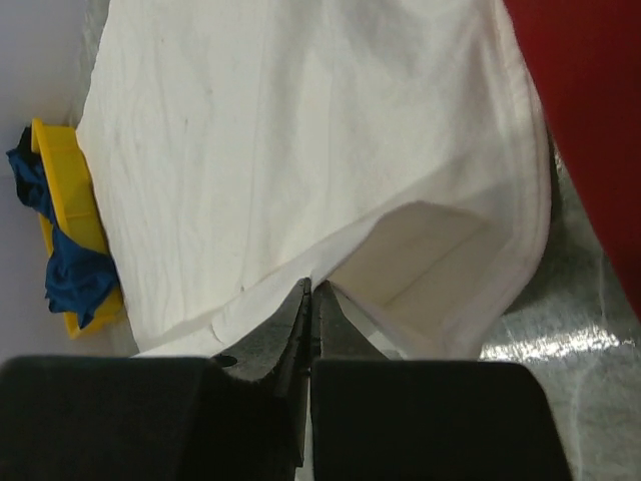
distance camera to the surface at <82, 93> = 63.2 centimetres
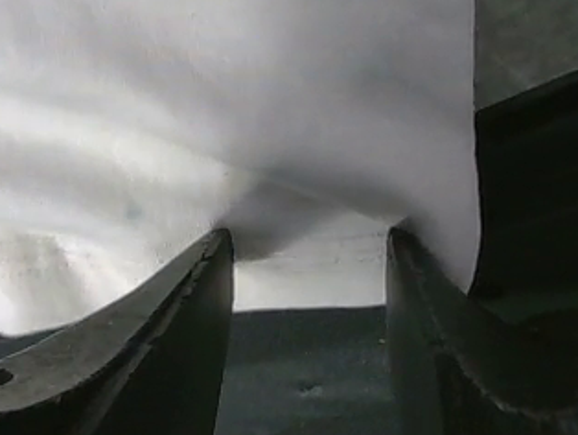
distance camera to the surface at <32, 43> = 12.5 centimetres
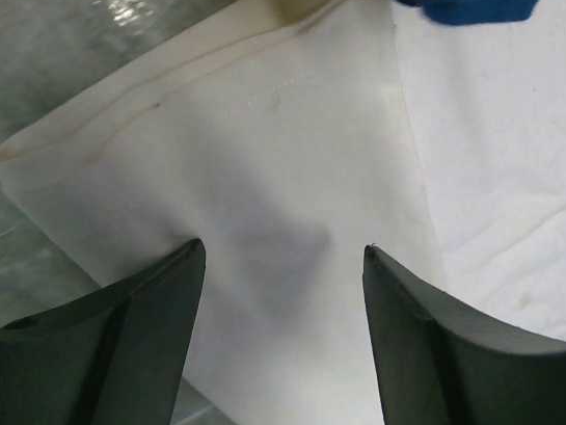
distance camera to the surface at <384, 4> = 15.1 centimetres
